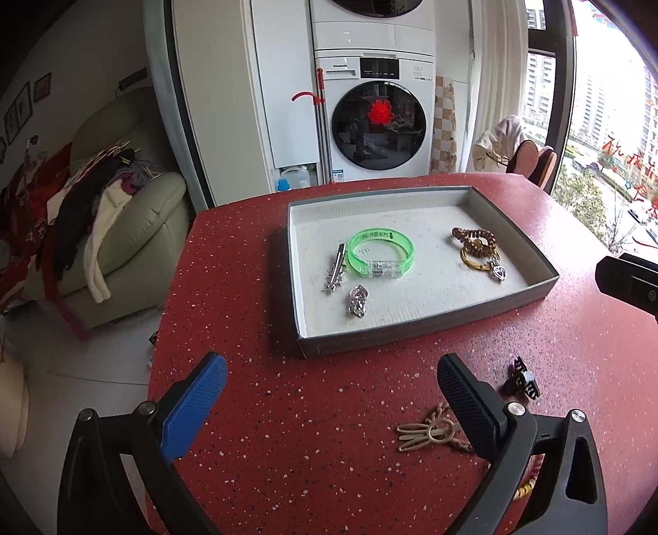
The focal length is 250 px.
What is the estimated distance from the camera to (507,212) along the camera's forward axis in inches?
14.10

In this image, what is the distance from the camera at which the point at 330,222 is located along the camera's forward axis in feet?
1.129

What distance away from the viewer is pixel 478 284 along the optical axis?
246 millimetres

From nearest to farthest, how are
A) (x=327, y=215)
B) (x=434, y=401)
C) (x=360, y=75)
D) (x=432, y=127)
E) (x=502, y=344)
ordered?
(x=434, y=401) < (x=502, y=344) < (x=327, y=215) < (x=360, y=75) < (x=432, y=127)

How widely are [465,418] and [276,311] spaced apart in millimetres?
204

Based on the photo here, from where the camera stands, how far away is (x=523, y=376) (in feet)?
0.500

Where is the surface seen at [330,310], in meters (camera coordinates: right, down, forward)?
(-0.001, 0.028, 0.241)

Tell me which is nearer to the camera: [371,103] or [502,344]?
[502,344]

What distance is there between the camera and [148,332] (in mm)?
884

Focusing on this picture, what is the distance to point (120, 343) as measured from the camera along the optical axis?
2.769 feet

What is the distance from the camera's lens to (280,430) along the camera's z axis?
168 millimetres

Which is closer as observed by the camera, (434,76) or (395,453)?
(395,453)

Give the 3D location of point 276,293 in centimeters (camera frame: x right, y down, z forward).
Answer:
(-5.9, 1.3, 26.6)

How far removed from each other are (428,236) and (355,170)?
1.077 meters

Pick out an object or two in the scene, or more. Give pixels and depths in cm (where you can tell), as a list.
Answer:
- green bangle [381,253]
- silver charm [358,303]: 23.6 cm
- washing machine [378,124]: 107.0 cm
- grey shallow tray [424,329]: 20.4 cm
- silver hair clip [336,268]: 26.8 cm
- beige braided tie [428,432]

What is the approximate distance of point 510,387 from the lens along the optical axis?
16.0 cm

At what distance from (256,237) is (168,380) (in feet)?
0.725

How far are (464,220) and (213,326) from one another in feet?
1.187
